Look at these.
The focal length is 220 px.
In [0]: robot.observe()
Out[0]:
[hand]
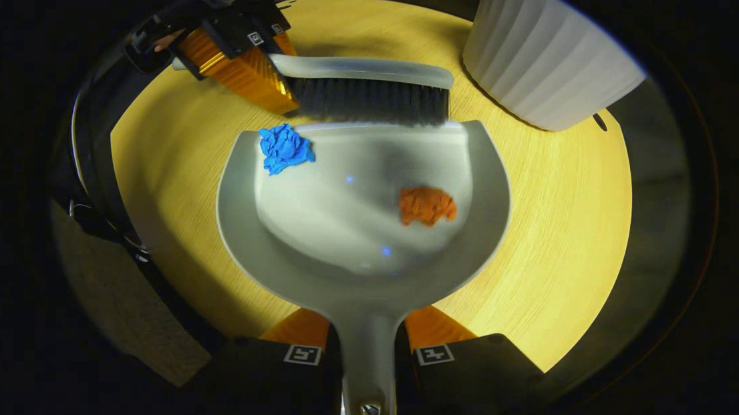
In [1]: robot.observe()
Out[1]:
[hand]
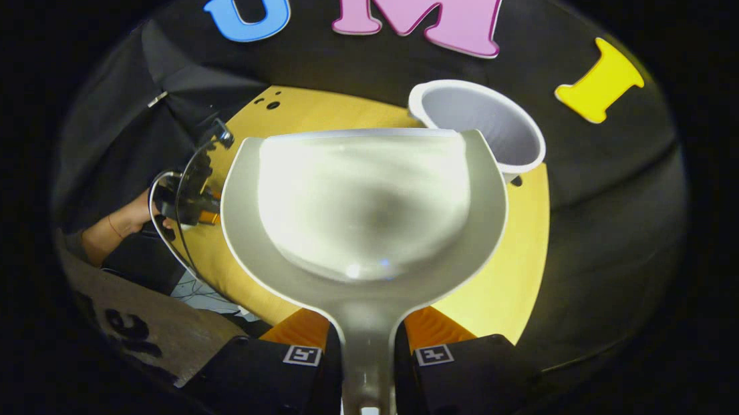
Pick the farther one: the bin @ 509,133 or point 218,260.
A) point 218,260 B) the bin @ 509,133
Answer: A
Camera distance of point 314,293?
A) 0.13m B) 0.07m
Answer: A
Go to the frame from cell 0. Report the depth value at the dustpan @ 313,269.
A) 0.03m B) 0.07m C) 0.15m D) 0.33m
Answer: C
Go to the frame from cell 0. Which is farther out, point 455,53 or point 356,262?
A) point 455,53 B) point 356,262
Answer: A
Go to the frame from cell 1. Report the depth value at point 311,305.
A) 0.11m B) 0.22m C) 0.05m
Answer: A
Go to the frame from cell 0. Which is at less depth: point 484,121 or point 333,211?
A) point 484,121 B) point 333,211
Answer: B
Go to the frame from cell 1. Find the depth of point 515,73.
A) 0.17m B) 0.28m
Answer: B
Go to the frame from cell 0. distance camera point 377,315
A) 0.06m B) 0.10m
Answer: B
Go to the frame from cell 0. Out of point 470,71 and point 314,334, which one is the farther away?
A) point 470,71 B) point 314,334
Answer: A
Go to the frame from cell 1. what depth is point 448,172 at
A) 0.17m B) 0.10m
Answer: A
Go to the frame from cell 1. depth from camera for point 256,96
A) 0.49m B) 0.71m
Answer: B
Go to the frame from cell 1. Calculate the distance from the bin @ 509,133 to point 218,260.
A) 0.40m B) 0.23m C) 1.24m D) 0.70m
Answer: D
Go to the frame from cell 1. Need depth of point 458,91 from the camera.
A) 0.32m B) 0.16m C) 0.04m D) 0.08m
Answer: A
